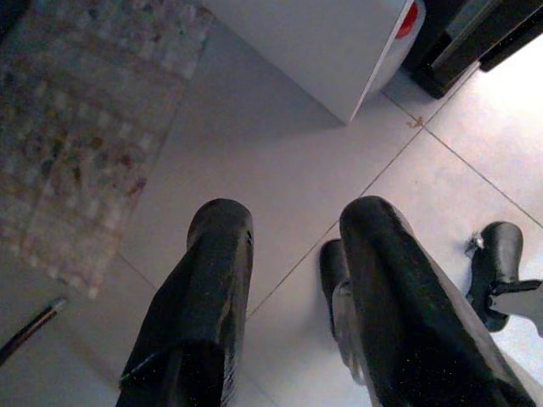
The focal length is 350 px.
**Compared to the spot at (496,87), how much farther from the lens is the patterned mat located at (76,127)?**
105 mm

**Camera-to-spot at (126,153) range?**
685 mm

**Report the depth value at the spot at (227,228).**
83 mm

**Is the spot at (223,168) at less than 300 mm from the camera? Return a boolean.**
false

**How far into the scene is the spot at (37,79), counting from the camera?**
711 mm

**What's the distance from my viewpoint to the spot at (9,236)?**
722 mm

